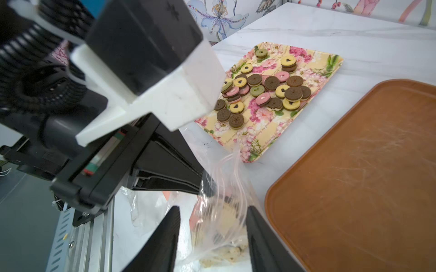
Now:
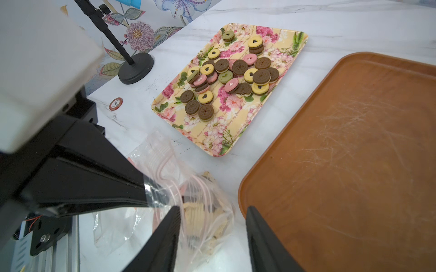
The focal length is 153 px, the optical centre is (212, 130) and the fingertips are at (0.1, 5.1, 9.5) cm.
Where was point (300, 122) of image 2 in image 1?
[331, 140]
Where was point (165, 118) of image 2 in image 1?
[197, 122]
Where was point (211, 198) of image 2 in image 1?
[246, 200]
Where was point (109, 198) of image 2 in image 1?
[180, 179]
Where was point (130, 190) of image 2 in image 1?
[193, 176]
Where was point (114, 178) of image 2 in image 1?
[185, 164]
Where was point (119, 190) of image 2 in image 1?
[187, 174]
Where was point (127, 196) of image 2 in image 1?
[190, 180]
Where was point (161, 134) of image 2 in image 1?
[194, 136]
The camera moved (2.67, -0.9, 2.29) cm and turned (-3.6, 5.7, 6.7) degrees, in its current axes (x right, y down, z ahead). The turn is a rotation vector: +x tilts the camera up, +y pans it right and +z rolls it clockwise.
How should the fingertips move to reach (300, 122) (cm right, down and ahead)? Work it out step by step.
In image 1: (331, 140)
Lens distortion: small
Without the rotation = (331, 140) rotated by (3.6, -5.7, -6.7) degrees = (308, 118)
Parallax in x = 308 − 300 = 8 px, too small to triangulate
Depth ≈ 22.9 cm
Right of the camera = (x − centre x) × depth / focal length = (300 − 212) × 22.9 / 153 = 13.2 cm
Down from the camera = (y − centre y) × depth / focal length = (122 − 130) × 22.9 / 153 = -1.2 cm
From the fingertips = (right, down, depth) − fingertips = (13.2, -1.2, 22.9) − (0.1, 5.1, 9.5) = (13.1, -6.3, 13.4) cm
Between the fingers? no
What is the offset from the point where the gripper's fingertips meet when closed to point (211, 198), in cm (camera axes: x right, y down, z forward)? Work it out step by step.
In image 1: (246, 200)
Lens distortion: small
Without the rotation = (246, 200) rotated by (3.6, -5.7, -6.7) degrees = (237, 184)
Parallax in x = 237 − 211 = 26 px
Pixels from centre = 237 − 212 = 25 px
Depth = (focal length × move right − pixels from centre × move ahead) / parallax = (153 × 2.67 − 25 × 2.29) / 26 = (408.51 − 57.25) / 26 = 351.26 / 26 = 13.5 cm
Right of the camera ≈ -0.2 cm
Down from the camera ≈ 5.6 cm
From the fingertips = (right, down, depth) − fingertips = (-0.2, 5.6, 13.5) − (0.1, 5.1, 9.5) = (-0.3, 0.5, 4.0) cm
Between the fingers? no
